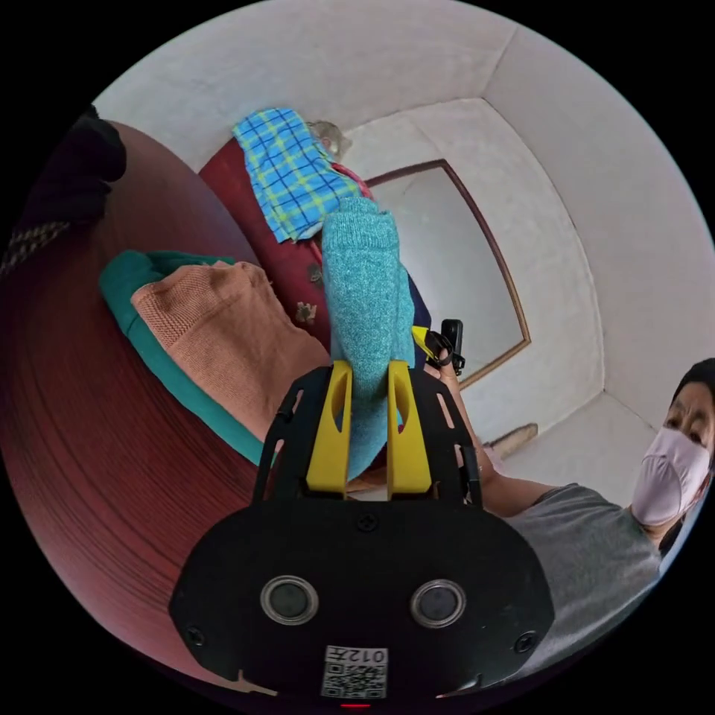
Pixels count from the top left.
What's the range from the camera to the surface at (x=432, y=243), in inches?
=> Looks like 54.3 in.
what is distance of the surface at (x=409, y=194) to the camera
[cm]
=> 124.1 cm, roughly.
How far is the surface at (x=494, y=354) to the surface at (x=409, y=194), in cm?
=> It comes to 151.9 cm.
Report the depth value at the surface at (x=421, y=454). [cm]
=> The surface at (x=421, y=454) sits about 7.1 cm away.
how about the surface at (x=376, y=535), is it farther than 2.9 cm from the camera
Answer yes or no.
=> Yes.
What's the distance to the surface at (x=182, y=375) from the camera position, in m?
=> The depth is 0.231 m.
